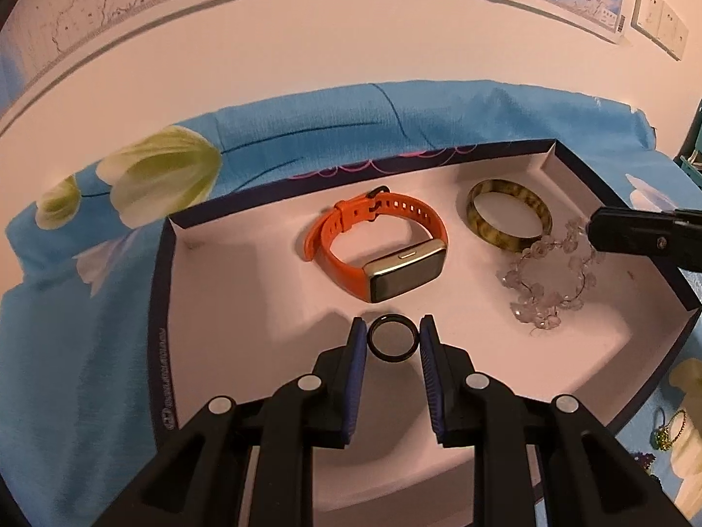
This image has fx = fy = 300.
Where should a robot be, right or left of the tray seen at x=243, y=316, to pull it away from the side edge of the picture it's nearest?
right
Which thirds line would the tray seen at x=243, y=316 have to cross the centre of the frame to reach: left or right?
right
